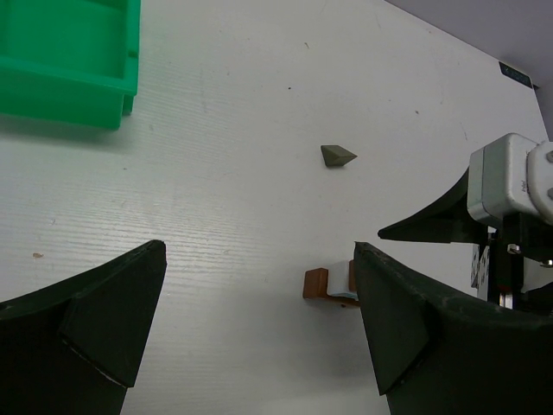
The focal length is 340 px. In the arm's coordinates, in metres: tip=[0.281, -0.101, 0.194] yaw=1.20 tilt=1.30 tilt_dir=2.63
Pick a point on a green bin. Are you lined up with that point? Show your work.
Green bin: at (69, 60)
Spot straight below the gripper: (172, 297)
Gap right in the image ≈ -0.125 m
Gap up in the image ≈ 0.214 m
Image right, in the arm's axes = (cos(yaw), sin(yaw)) = (cos(1.20), sin(1.20)) = (0.362, 0.932)
Image up, in the arm's axes = (-sin(yaw), cos(yaw)) = (-0.932, 0.362)
Move = gap right · image right + gap up · image up = -0.125 · (0.362, 0.932) + 0.214 · (-0.932, 0.362) = (-0.245, -0.039) m
Target = tip + move = (0.281, -0.101) + (-0.245, -0.039) = (0.036, -0.140) m
Distance to move = √((-0.245)² + (-0.039)²) = 0.248 m
Lined up (within 0.02 m)? 0.248 ≥ 0.02, so no
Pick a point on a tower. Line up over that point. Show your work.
Tower: at (330, 284)
Spot straight below the gripper: (172, 297)
Gap right in the image ≈ 0.140 m
Gap up in the image ≈ 0.017 m
Image right, in the arm's axes = (cos(yaw), sin(yaw)) = (cos(1.20), sin(1.20)) = (0.362, 0.932)
Image up, in the arm's axes = (-sin(yaw), cos(yaw)) = (-0.932, 0.362)
Move = gap right · image right + gap up · image up = 0.140 · (0.362, 0.932) + 0.017 · (-0.932, 0.362) = (0.035, 0.137) m
Target = tip + move = (0.281, -0.101) + (0.035, 0.137) = (0.316, 0.036) m
Distance to move = √(0.035² + 0.137²) = 0.141 m
Lined up before the move (within 0.02 m)? 0.141 ≥ 0.02, so no
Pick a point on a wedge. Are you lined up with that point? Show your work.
Wedge: at (337, 155)
Spot straight below the gripper: (172, 297)
Gap right in the image ≈ 0.166 m
Gap up in the image ≈ 0.172 m
Image right, in the arm's axes = (cos(yaw), sin(yaw)) = (cos(1.20), sin(1.20)) = (0.362, 0.932)
Image up, in the arm's axes = (-sin(yaw), cos(yaw)) = (-0.932, 0.362)
Move = gap right · image right + gap up · image up = 0.166 · (0.362, 0.932) + 0.172 · (-0.932, 0.362) = (-0.100, 0.217) m
Target = tip + move = (0.281, -0.101) + (-0.100, 0.217) = (0.181, 0.116) m
Distance to move = √((-0.100)² + 0.217²) = 0.239 m
Lined up (within 0.02 m)? 0.239 ≥ 0.02, so no
